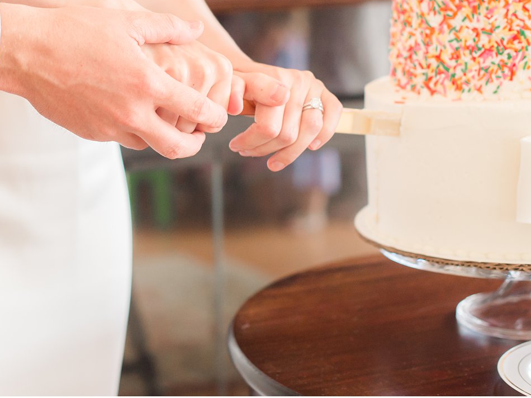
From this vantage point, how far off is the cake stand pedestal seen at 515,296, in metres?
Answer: About 0.91 metres.
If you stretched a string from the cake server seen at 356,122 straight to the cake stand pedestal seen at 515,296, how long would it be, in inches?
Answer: Close to 8 inches.
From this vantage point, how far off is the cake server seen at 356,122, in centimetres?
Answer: 85 centimetres or so.
